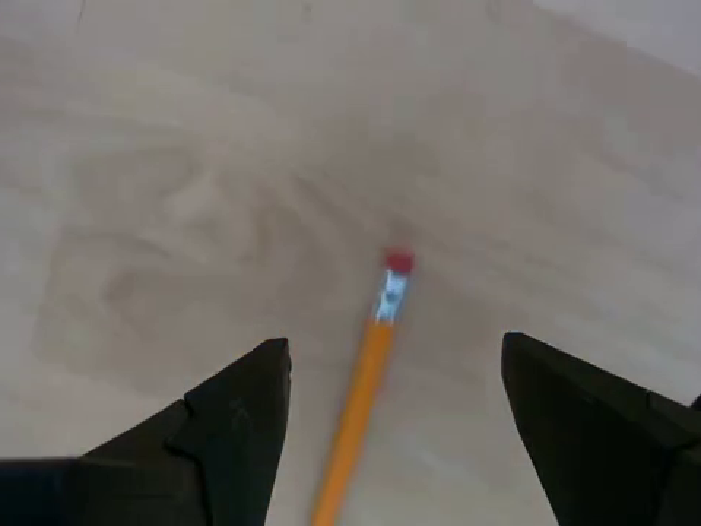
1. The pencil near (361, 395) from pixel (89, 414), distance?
Approx. 8.6 cm
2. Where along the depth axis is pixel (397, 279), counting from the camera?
Approx. 13.4 cm
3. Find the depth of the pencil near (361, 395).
Approx. 14.3 cm
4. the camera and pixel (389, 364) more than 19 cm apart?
No
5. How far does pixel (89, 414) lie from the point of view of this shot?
Approx. 14.7 cm
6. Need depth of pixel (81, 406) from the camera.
Approx. 14.6 cm
